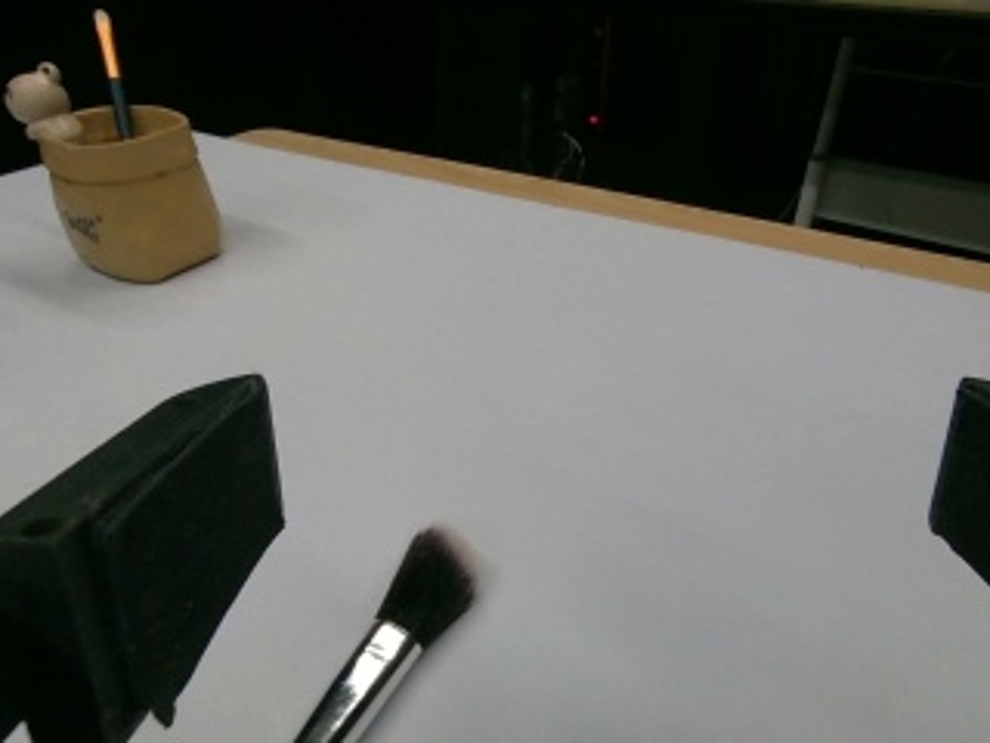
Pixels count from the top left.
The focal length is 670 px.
> If someone viewed this photo upside down, would the makeup brush seen at <431, 589> look higher than the cup seen at <131, 193> to them?
(A) no
(B) yes
(B) yes
> From the camera's view, which side of the cup seen at <131, 193> should I push, left or right, to slide it away from the makeup brush seen at <431, 589>?
(A) left
(B) right
(B) right
> If this photo were flipped top-to-bottom, which side of the cup seen at <131, 193> would the makeup brush seen at <431, 589> be on: right or left?
(A) left
(B) right
(B) right
